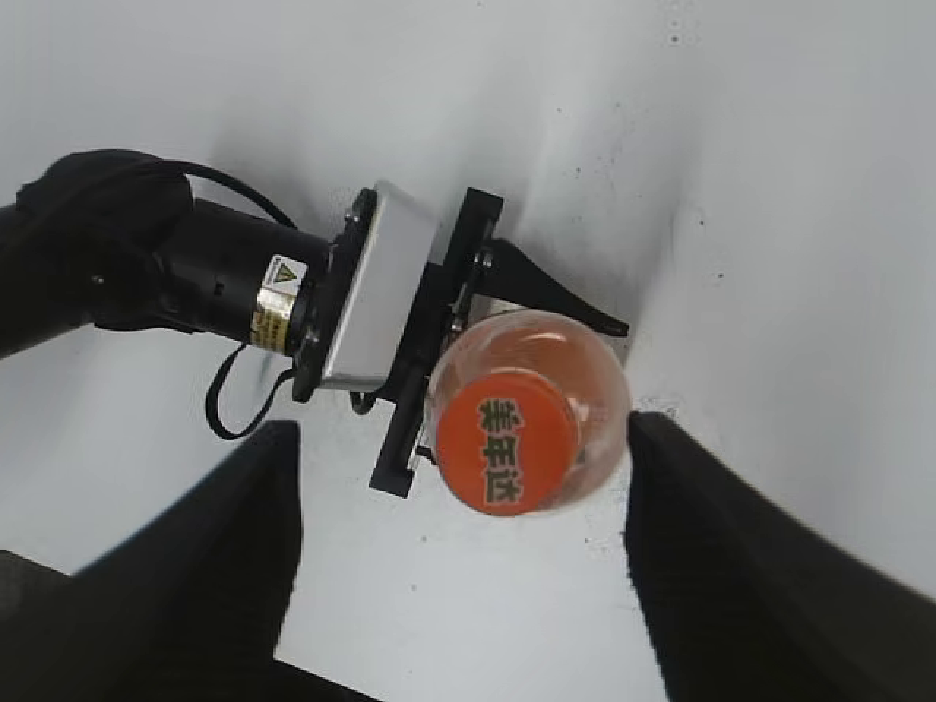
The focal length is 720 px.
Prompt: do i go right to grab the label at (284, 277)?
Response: No

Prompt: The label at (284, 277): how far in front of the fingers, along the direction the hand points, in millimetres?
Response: 191 millimeters

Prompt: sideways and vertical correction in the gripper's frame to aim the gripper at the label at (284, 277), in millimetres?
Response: 74 millimeters to the left, then 36 millimeters down

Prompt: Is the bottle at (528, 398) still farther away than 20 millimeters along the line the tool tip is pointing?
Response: Yes

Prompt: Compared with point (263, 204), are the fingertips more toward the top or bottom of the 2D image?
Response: Bottom

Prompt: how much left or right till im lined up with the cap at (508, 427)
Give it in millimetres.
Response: 10 millimeters to the right

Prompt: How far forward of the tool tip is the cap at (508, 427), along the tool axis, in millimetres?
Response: 30 millimeters

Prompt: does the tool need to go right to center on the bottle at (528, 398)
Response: Yes

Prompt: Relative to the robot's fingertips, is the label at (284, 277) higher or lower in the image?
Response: Higher

